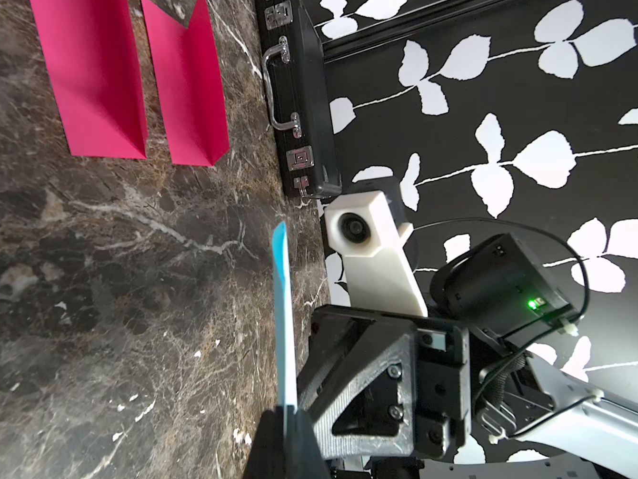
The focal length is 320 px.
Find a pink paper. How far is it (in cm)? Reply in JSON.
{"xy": [80, 5], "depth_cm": 18.3}
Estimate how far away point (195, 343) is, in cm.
24.5
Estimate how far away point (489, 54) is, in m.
0.665
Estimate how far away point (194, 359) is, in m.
0.241
